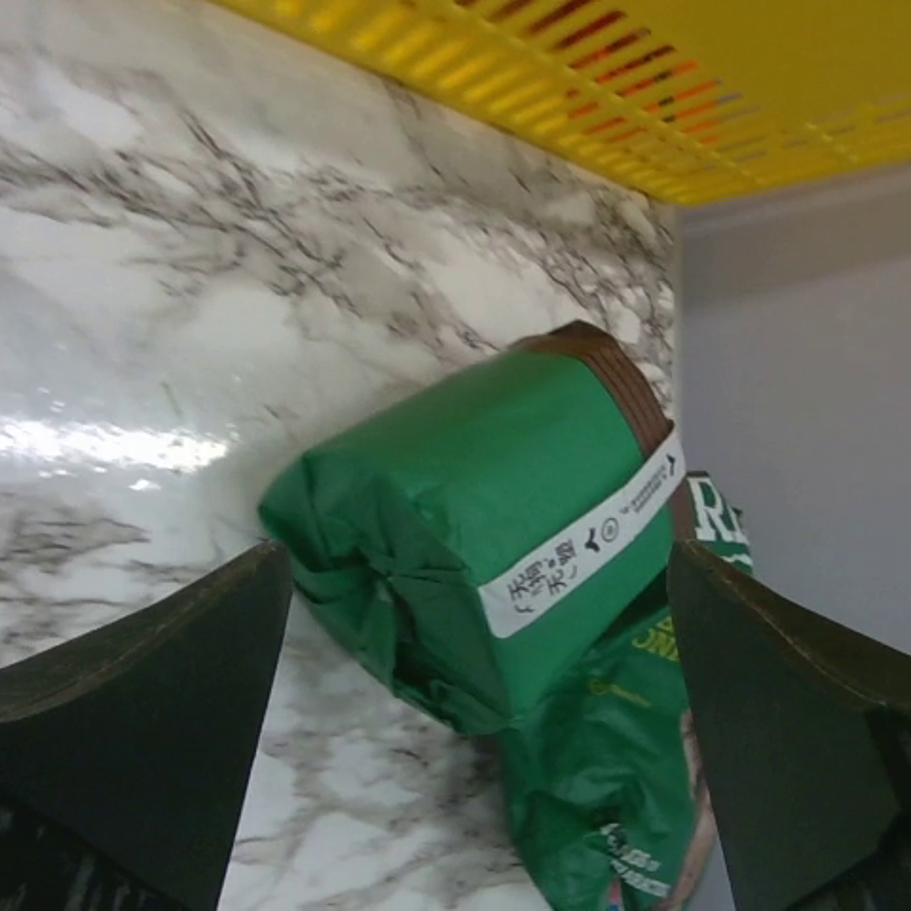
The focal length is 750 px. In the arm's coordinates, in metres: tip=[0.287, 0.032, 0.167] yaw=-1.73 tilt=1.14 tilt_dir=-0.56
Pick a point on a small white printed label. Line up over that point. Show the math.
Small white printed label: at (547, 574)
Spot straight below the gripper: (205, 556)
Offset right in the image ≈ 0.064 m
Offset up in the image ≈ -0.006 m
Image right, in the arm's axes = (cos(yaw), sin(yaw)) = (cos(-1.73), sin(-1.73)) = (-0.159, -0.987)
Image up, in the arm's axes = (-sin(yaw), cos(yaw)) = (0.987, -0.159)
Move = offset right × image right + offset up × image up = 0.064 × (-0.159, -0.987) + (-0.006) × (0.987, -0.159) = (-0.016, -0.062) m
Goal = tip + move = (0.287, 0.032) + (-0.016, -0.062) = (0.271, -0.030) m
Distance to move = √((-0.016)² + (-0.062)²) = 0.064 m
Lined up to begin with (within 0.02 m)? 0.064 ≥ 0.02, so no
